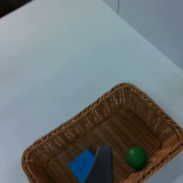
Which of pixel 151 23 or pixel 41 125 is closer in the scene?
pixel 41 125

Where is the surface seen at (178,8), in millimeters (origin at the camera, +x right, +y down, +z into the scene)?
(185, -178, 503)

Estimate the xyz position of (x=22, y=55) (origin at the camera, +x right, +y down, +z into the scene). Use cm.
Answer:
(-19.0, -10.0, 64.9)

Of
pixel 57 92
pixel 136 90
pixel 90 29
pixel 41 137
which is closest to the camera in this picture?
pixel 41 137

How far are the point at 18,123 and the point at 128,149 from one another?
26.4cm

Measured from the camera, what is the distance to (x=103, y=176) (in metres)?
0.085

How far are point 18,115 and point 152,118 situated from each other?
31.5cm

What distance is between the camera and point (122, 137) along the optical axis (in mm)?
517

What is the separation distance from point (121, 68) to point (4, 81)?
0.308 meters

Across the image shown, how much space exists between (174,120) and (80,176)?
260 millimetres

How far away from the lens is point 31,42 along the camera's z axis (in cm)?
66.9

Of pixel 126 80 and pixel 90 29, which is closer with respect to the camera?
pixel 126 80

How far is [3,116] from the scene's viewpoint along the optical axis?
22.26 inches

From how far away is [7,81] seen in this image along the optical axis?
0.610 metres

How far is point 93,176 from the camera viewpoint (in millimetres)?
85

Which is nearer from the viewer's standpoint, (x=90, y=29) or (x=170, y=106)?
(x=170, y=106)

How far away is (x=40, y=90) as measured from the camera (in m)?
0.595

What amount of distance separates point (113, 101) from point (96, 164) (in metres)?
0.437

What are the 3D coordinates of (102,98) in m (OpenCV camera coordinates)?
(0.025, 0.016, 0.509)

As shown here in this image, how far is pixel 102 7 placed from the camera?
0.721 m

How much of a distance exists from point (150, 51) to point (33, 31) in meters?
0.341

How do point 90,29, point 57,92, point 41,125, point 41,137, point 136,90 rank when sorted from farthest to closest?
point 90,29 → point 57,92 → point 41,125 → point 136,90 → point 41,137

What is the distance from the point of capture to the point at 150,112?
1.652 ft
